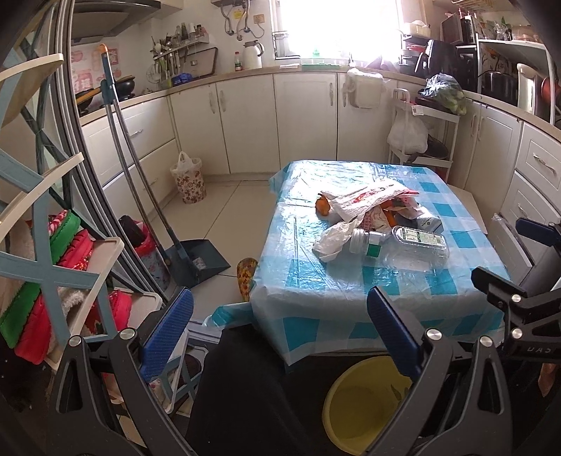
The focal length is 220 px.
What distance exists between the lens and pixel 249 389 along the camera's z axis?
0.202 metres

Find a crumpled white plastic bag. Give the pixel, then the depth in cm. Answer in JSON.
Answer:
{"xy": [333, 238], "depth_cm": 32.6}

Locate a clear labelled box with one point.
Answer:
[417,241]

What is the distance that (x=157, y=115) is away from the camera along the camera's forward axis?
1106mm

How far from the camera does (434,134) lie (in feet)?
3.324

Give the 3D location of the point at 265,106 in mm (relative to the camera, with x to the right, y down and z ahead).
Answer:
(-80, -737, 1163)

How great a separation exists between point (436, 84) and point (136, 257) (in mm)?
1477

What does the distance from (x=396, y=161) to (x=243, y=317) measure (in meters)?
1.178

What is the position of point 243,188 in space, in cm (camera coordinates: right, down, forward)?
(-24.2, -27.7, 147.2)

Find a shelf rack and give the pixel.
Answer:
(41,234)

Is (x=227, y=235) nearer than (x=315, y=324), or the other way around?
(x=315, y=324)

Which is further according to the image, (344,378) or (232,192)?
(232,192)

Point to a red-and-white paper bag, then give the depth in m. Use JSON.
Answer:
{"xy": [368, 198], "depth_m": 0.371}

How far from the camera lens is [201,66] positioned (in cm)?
132.2

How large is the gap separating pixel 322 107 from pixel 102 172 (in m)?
1.248

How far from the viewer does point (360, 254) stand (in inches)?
13.30

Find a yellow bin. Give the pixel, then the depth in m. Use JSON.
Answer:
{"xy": [365, 404], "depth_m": 0.401}

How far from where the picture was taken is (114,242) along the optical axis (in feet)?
0.963

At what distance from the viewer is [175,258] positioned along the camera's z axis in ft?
2.719

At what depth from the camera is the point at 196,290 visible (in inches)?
32.31

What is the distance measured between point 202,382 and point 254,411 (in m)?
0.072

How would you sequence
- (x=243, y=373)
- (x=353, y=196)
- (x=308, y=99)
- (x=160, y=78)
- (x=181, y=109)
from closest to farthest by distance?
(x=243, y=373) → (x=353, y=196) → (x=308, y=99) → (x=181, y=109) → (x=160, y=78)

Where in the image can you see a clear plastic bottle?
(368, 241)
